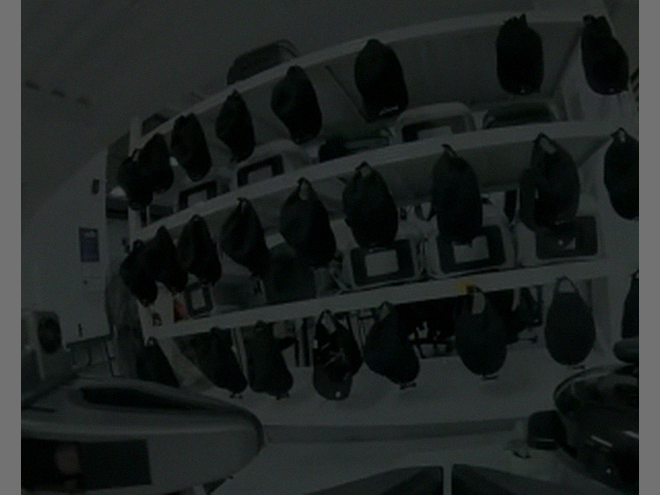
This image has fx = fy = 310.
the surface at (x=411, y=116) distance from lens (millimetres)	1125
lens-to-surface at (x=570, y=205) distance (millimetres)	667
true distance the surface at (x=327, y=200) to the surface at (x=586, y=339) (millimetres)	1053
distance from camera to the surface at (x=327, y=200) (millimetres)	1302
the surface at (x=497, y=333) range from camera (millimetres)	708
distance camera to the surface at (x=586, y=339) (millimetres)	580
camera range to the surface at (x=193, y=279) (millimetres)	1472
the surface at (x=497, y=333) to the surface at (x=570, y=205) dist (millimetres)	408
